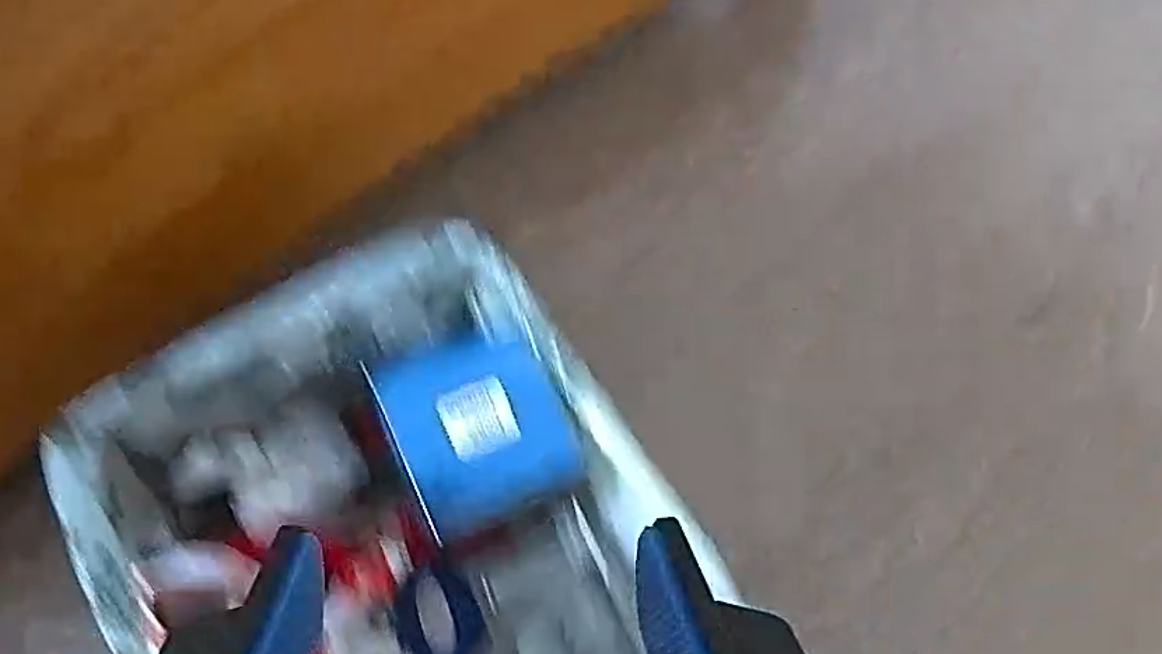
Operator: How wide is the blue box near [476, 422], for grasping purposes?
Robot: 6.2 centimetres
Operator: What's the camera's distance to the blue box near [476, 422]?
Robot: 30.3 centimetres
